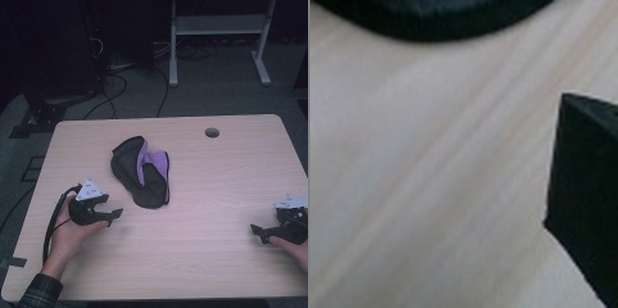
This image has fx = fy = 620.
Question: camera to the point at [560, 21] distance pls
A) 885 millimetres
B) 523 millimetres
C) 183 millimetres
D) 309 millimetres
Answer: C

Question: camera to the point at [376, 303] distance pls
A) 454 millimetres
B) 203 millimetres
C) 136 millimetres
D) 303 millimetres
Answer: C

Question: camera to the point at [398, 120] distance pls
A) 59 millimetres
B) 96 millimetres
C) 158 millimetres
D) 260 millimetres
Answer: C

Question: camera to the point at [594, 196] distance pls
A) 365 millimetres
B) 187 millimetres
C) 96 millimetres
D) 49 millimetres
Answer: C

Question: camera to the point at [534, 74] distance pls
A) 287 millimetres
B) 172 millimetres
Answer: B

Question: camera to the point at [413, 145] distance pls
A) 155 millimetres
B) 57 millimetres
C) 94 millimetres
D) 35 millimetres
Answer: A

